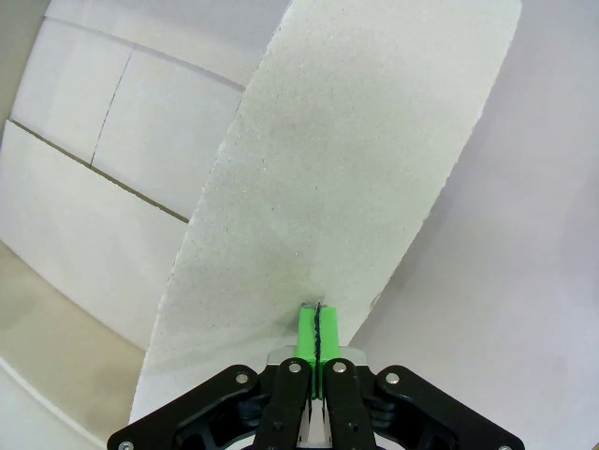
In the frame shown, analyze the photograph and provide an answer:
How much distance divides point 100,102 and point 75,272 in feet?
0.458

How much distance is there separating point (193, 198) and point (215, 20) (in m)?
0.119

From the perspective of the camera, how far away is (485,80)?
116 mm

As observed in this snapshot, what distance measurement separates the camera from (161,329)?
13.2 cm

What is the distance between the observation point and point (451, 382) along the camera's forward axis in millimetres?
228

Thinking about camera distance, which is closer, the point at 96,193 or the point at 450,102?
the point at 450,102

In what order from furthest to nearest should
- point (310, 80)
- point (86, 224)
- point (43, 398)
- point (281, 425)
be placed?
1. point (86, 224)
2. point (43, 398)
3. point (310, 80)
4. point (281, 425)

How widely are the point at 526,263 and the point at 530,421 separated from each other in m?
0.169

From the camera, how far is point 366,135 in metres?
0.120

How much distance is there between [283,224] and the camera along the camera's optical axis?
0.407 feet

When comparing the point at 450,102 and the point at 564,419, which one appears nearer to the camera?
the point at 450,102

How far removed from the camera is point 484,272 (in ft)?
0.673

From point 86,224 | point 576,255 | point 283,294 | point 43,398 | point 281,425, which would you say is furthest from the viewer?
point 86,224

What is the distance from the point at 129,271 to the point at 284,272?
0.161m

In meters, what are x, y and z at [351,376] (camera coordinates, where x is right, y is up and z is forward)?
(0.015, -0.042, 0.094)

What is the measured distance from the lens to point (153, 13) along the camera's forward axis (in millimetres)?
186

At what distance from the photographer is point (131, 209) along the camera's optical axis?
221 millimetres

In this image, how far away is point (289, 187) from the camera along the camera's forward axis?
0.395 ft

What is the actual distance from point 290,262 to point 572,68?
23.4 cm

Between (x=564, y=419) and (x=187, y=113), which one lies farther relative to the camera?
(x=564, y=419)

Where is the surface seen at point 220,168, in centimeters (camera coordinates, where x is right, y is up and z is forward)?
(-2.9, 2.3, 11.6)

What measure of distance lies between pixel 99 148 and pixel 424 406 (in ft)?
0.819

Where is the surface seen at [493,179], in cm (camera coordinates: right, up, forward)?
(12.2, 3.4, 19.1)
